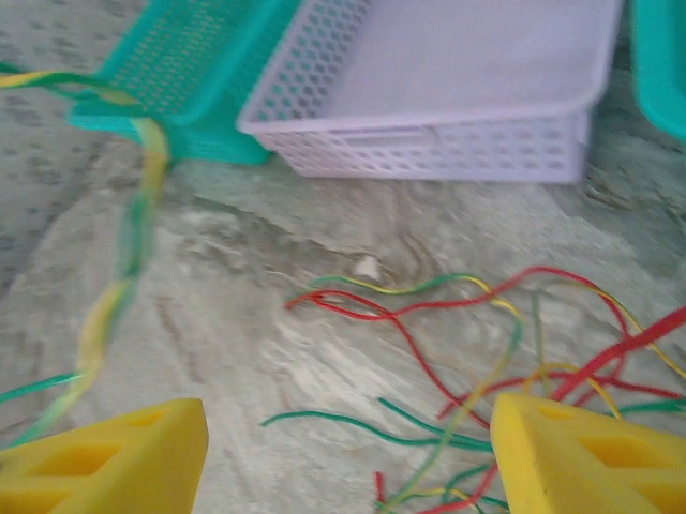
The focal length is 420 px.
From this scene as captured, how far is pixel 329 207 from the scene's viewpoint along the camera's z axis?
363 mm

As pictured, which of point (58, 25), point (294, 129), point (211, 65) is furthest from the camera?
point (58, 25)

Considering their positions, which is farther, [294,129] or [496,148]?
[294,129]

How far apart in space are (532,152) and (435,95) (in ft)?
0.459

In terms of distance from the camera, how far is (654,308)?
22.0 cm

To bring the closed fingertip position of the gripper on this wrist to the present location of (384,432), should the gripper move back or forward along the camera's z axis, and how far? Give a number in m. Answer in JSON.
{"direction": "forward", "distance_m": 0.161}

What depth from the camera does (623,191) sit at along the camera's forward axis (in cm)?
25.6

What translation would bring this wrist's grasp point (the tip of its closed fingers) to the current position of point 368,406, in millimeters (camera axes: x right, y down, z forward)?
(14, 60, 173)

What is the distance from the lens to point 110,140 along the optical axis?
0.638 meters

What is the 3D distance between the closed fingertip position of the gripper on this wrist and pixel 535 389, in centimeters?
17.4

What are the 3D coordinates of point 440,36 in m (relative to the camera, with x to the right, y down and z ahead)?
(0.091, -0.210, 0.396)

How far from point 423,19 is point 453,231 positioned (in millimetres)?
253

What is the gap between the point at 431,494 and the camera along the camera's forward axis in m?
0.227

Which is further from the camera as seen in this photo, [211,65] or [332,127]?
[211,65]

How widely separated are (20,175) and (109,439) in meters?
0.704

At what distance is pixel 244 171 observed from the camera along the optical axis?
44.3 centimetres

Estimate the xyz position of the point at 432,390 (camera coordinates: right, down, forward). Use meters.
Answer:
(0.053, 0.080, 0.253)

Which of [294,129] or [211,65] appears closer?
[294,129]

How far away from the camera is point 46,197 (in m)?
0.637

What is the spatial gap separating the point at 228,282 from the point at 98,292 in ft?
0.632

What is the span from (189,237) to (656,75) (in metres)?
0.397

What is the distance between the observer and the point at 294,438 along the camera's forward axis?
279mm

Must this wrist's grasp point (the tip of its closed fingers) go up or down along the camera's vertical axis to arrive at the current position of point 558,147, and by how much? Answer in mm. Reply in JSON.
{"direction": "up", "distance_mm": 99}

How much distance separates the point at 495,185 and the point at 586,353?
12.9cm

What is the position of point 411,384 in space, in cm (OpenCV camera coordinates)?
(4.1, 8.0, 26.1)

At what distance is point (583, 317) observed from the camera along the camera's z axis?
234 millimetres

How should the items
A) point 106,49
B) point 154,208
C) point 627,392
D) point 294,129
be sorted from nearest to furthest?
point 627,392, point 294,129, point 154,208, point 106,49
